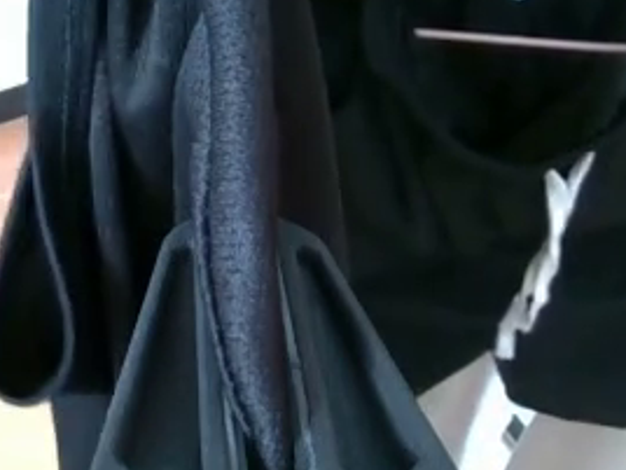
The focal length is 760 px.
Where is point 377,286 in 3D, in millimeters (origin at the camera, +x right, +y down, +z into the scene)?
(41, 35, 518)

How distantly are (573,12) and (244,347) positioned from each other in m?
0.387

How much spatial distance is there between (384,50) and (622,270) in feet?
0.756

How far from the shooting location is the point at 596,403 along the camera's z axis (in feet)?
2.020

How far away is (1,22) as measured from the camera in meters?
1.617

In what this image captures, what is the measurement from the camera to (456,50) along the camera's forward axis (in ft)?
1.423

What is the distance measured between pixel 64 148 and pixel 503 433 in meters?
1.005

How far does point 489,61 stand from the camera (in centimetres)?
44.2

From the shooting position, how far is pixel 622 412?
0.628 m

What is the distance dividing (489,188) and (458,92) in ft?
0.207

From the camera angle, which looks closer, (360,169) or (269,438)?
(269,438)

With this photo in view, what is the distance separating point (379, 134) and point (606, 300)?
0.672 ft

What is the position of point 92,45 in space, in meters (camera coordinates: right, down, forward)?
(-0.041, -0.035, 0.136)

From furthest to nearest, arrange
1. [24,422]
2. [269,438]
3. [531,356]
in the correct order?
[24,422] → [531,356] → [269,438]

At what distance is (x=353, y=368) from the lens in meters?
0.104

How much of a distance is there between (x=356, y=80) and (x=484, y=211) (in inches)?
4.16

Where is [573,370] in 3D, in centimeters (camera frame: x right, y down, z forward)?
(18.5, 9.9, 57.7)

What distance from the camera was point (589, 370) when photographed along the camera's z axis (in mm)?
578

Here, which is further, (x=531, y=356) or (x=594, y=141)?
(x=531, y=356)

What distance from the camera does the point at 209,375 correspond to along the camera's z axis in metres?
0.096

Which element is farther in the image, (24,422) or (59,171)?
(24,422)

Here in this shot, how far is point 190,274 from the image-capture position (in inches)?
4.27

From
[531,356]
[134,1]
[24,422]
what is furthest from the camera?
[24,422]
